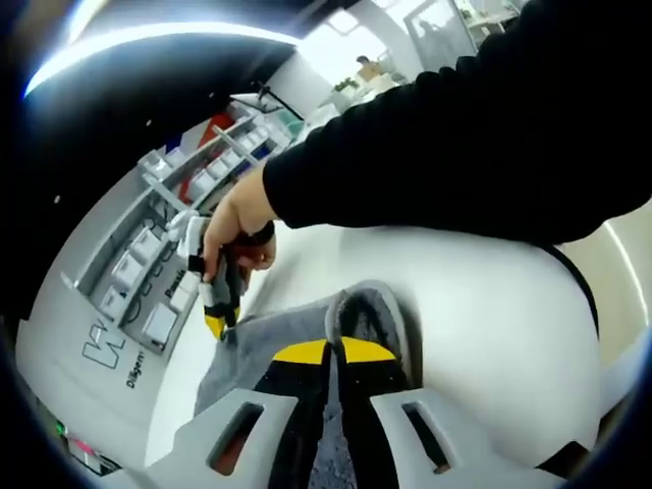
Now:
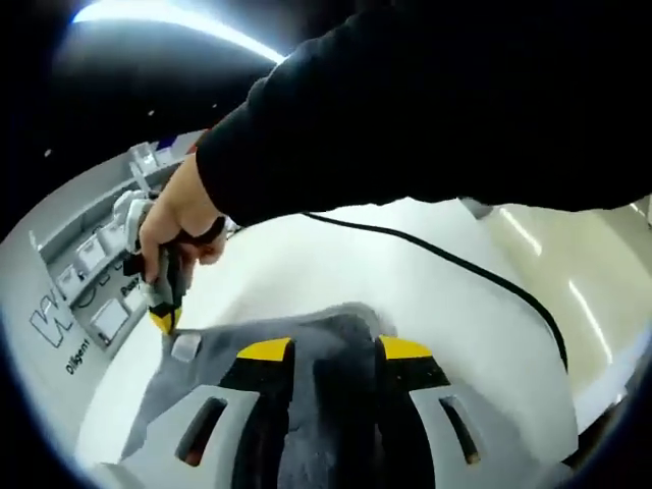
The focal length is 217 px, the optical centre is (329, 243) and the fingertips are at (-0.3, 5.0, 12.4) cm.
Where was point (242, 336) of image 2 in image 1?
[280, 329]
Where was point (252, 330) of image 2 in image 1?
[286, 320]
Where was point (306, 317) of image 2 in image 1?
[331, 299]
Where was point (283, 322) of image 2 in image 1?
[313, 308]
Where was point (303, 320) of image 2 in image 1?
[329, 303]
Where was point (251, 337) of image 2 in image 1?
[287, 332]
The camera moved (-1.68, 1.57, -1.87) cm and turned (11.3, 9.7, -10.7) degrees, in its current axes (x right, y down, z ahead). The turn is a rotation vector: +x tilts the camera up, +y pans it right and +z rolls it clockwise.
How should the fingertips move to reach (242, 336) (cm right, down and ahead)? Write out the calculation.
Match in image 1: (280, 329)
Lens distortion: too large to triangulate
Estimated depth: about 20.3 cm
Right of the camera: about -9.3 cm
Down from the camera: about 9.9 cm
From the fingertips = (right, down, depth) - fingertips = (-9.3, 9.9, 20.3) - (-0.3, 5.0, 12.4) = (-9.0, 4.9, 7.9) cm
Between the fingers? no
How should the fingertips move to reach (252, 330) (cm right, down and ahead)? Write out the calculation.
Match in image 1: (286, 320)
Lens distortion: too large to triangulate
Estimated depth: about 20.5 cm
Right of the camera: about -8.2 cm
Down from the camera: about 9.2 cm
From the fingertips = (right, down, depth) - fingertips = (-8.2, 9.2, 20.5) - (-0.3, 5.0, 12.4) = (-7.9, 4.2, 8.1) cm
Between the fingers? no
